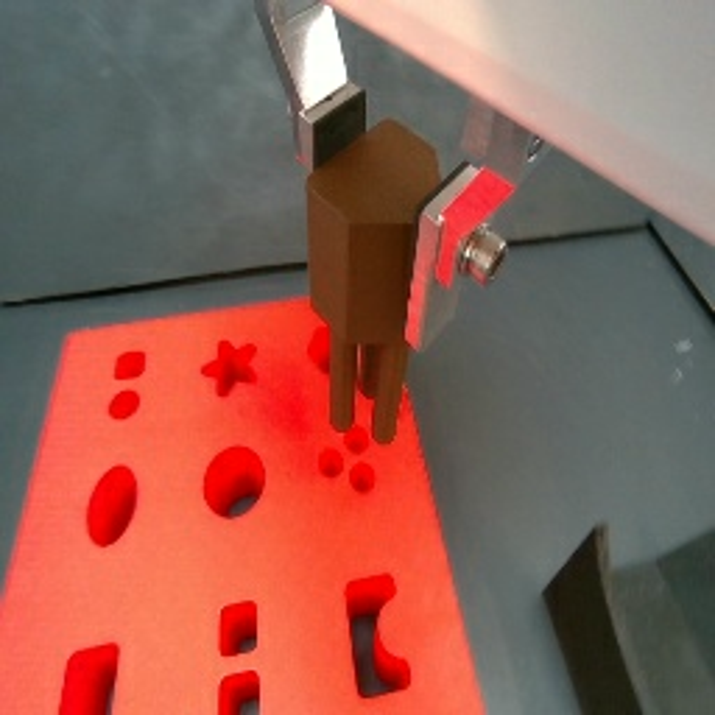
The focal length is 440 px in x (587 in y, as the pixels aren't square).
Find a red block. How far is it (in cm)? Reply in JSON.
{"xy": [208, 543], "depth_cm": 23.5}
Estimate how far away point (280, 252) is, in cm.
40.5
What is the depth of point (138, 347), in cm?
30.1
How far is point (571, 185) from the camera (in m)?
0.420
